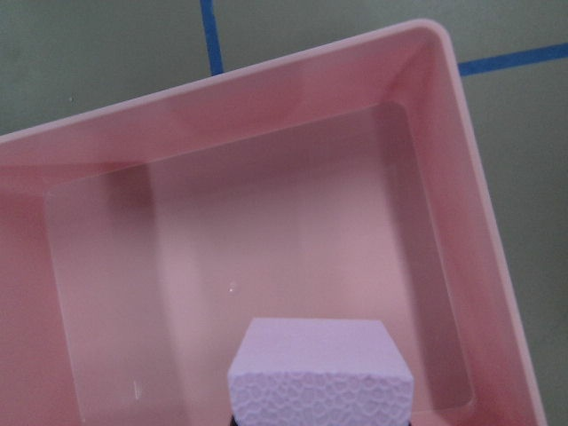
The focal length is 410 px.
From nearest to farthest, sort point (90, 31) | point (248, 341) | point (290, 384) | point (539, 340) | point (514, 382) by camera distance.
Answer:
point (290, 384) → point (248, 341) → point (514, 382) → point (539, 340) → point (90, 31)

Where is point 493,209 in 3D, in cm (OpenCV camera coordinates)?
(14.7, -0.2, 28.6)

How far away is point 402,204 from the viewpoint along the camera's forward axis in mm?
294

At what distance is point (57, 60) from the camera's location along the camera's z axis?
0.344m

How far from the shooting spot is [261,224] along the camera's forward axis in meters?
0.311

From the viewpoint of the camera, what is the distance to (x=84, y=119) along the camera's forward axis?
22.4cm

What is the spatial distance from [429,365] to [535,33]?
0.244 meters

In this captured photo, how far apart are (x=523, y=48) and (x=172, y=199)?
278 mm

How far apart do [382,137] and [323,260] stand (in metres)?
0.100

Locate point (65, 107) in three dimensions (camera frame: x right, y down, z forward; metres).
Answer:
(-0.183, -0.087, 0.342)

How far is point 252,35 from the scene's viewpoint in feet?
1.038

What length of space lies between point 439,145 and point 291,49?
137mm

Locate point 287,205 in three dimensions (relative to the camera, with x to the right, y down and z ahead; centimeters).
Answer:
(0.2, -0.5, 30.7)

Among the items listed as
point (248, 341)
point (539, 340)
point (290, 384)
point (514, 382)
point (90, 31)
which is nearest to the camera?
point (290, 384)

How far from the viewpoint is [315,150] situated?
0.999 ft

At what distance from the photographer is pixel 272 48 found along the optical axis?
1.029 feet

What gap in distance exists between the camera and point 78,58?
341mm

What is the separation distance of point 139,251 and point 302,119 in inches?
6.48

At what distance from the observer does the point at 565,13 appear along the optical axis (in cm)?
28.0

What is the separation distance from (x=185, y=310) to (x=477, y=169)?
0.231 m

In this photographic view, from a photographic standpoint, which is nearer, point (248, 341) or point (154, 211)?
point (248, 341)

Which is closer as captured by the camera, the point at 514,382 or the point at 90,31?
the point at 514,382

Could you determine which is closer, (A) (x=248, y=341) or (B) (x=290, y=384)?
(B) (x=290, y=384)
